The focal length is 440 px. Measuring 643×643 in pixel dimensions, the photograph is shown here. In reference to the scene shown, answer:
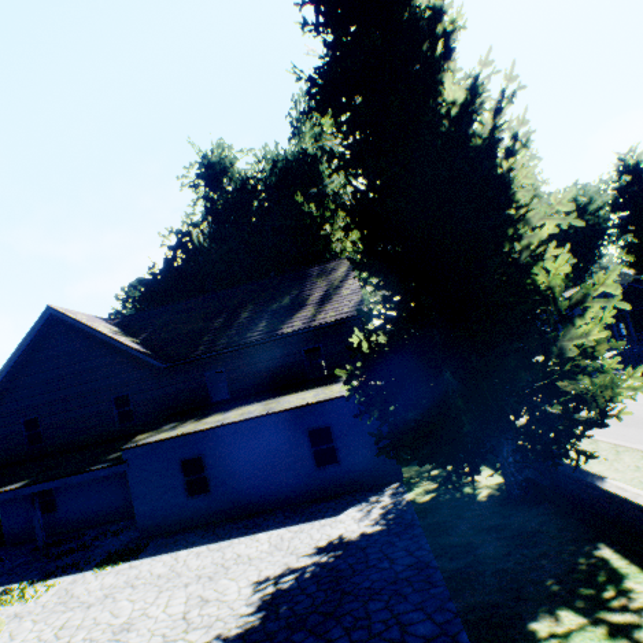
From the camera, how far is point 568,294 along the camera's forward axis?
223 ft

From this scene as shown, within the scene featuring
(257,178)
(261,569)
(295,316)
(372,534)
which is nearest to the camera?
(261,569)

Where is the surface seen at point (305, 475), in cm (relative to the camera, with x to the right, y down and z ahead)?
(-62, 573, 1575)

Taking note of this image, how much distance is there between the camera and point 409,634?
6022 mm

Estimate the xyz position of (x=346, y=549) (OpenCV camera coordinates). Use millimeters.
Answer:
(581, 5421, 9936)

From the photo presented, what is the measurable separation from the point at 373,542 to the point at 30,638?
25.9 feet

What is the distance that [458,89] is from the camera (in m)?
10.5

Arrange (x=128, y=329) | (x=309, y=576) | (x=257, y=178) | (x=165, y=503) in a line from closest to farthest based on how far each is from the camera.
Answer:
(x=309, y=576), (x=165, y=503), (x=128, y=329), (x=257, y=178)

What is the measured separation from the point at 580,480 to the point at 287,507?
32.2 ft

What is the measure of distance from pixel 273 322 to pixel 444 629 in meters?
17.7

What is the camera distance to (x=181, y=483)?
52.8 ft

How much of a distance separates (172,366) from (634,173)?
49.8 meters

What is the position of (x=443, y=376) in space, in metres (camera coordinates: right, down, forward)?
(2.51, 1.17, 8.98)

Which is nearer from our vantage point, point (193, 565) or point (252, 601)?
point (252, 601)

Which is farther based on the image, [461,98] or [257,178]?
[257,178]

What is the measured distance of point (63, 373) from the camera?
22405 millimetres

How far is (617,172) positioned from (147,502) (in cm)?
5330

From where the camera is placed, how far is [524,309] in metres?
9.41

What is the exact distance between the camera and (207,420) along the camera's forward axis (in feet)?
57.6

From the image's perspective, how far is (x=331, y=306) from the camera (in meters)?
22.5

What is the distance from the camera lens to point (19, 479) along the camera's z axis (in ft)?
58.1

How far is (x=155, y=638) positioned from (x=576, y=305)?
1084 centimetres

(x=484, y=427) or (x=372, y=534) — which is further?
(x=372, y=534)
